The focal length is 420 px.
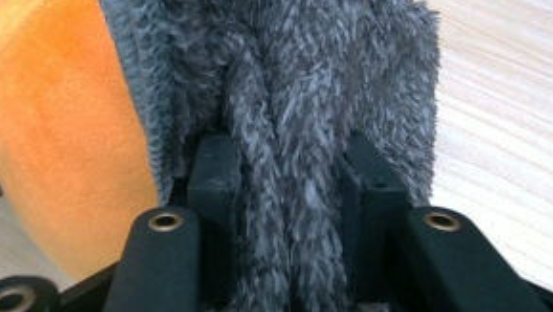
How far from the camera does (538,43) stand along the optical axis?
26.6cm

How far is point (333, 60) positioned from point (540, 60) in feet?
0.750

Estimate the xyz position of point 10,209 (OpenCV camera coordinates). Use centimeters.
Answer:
(-13.1, 2.7, 19.5)

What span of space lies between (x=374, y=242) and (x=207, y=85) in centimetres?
4.7

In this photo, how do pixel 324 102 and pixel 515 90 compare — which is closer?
pixel 324 102

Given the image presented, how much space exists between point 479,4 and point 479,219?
0.149 m

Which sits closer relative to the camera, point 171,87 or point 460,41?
point 171,87

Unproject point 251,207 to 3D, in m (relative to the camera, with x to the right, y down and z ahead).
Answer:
(-0.005, 0.010, 0.084)

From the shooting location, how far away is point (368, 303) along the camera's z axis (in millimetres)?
83

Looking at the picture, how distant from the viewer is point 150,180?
0.100 metres

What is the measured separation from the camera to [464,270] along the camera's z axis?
0.203 feet

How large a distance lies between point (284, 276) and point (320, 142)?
2.7 cm

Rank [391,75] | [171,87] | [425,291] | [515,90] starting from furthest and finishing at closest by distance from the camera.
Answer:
[515,90]
[391,75]
[171,87]
[425,291]

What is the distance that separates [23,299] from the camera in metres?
0.056

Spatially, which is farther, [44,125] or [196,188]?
[44,125]

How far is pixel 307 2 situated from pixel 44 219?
8.5cm

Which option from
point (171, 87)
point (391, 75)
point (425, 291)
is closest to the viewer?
point (425, 291)

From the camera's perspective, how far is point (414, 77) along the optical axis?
128mm

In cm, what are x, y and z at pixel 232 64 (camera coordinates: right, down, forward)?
(-1.0, -2.1, 9.2)

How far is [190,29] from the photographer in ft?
0.278

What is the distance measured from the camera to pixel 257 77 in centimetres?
9.2

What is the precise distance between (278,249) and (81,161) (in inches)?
2.09

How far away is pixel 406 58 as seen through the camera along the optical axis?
126 millimetres
